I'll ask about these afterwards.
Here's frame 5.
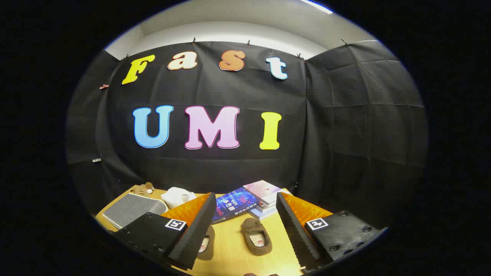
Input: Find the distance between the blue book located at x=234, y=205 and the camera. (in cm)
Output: approximately 53 centimeters
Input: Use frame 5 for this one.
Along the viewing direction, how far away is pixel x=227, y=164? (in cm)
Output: approximately 84 centimeters
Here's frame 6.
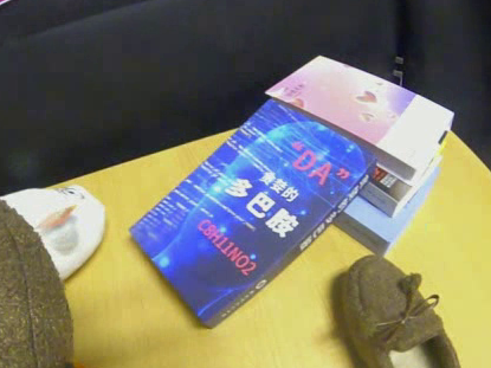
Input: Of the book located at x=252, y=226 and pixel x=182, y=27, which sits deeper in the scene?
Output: pixel x=182, y=27
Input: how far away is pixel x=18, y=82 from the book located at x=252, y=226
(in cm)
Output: approximately 42 centimeters
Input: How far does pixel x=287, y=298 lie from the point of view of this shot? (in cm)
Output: approximately 43 centimeters
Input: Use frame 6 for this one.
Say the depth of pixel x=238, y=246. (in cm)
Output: approximately 42 centimeters
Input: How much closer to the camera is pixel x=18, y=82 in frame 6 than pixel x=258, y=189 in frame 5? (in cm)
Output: 16 centimeters
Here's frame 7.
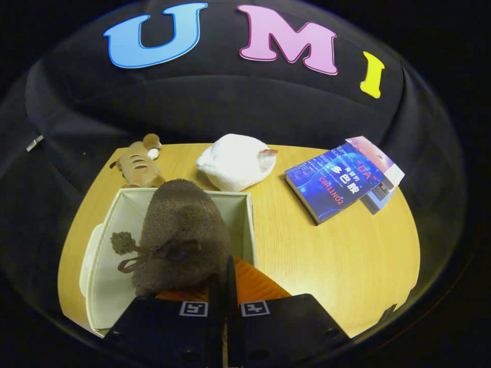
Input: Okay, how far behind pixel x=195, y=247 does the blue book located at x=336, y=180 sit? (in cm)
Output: approximately 28 centimeters
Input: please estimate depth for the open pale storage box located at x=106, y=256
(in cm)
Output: approximately 14 centimeters
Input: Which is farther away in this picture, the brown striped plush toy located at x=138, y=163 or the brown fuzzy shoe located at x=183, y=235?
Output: the brown striped plush toy
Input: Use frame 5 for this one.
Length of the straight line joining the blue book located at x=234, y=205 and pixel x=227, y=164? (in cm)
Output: approximately 37 centimeters
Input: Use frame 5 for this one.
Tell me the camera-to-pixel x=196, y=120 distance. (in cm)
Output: approximately 76 centimeters
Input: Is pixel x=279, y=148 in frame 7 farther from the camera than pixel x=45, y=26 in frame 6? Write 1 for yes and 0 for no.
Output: 1
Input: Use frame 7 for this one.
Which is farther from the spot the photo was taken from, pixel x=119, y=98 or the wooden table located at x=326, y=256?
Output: pixel x=119, y=98
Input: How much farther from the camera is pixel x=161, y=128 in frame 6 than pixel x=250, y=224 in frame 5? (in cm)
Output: 28 centimeters
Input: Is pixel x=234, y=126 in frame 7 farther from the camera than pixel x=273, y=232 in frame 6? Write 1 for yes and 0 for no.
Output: 1
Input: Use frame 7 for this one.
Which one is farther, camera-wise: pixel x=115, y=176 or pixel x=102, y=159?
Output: pixel x=102, y=159
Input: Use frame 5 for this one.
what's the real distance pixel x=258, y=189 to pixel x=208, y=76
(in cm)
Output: approximately 92 centimeters
